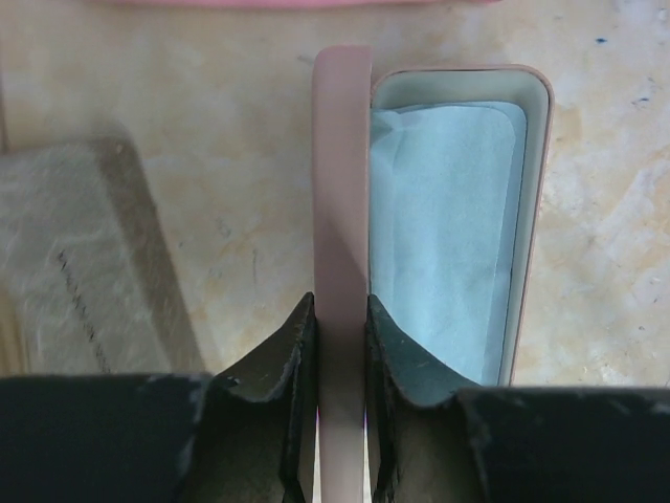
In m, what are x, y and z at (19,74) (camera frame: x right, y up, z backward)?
(-0.152, 0.084, -0.192)

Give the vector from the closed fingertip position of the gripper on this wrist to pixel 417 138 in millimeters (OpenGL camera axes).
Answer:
(29, 63, -8)

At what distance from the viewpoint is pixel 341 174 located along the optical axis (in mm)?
104

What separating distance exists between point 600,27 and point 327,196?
0.163m

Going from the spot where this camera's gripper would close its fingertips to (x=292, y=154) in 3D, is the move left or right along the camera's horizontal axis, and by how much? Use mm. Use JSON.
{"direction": "left", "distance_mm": 24}

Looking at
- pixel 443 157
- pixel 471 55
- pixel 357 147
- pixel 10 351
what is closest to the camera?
pixel 357 147

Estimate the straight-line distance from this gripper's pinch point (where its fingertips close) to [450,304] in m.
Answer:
0.058

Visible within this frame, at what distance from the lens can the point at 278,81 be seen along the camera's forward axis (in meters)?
0.189

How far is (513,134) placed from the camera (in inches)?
6.28

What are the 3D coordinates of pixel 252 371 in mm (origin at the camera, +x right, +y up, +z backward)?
(-17, -23, -80)

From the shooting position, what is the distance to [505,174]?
0.540ft

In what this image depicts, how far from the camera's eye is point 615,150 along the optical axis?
0.636ft

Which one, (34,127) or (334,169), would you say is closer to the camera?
(334,169)

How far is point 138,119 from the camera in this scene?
19.6cm

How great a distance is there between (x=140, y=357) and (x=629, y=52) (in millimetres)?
267

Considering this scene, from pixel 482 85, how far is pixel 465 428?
0.156 metres

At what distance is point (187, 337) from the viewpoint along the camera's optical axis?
0.222 metres

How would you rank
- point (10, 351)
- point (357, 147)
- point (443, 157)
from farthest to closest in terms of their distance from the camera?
point (10, 351) > point (443, 157) > point (357, 147)

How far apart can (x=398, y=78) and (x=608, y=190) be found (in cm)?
12.2

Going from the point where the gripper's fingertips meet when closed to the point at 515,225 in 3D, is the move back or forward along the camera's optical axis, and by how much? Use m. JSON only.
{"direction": "forward", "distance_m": 0.021}

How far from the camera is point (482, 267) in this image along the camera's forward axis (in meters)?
0.176

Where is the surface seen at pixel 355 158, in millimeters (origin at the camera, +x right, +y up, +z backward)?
(4, 23, -103)

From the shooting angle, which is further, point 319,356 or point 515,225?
point 515,225

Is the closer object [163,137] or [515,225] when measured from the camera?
[515,225]

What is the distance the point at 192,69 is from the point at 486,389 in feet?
0.655

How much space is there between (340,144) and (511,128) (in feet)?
0.295

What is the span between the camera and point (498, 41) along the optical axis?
18.1cm
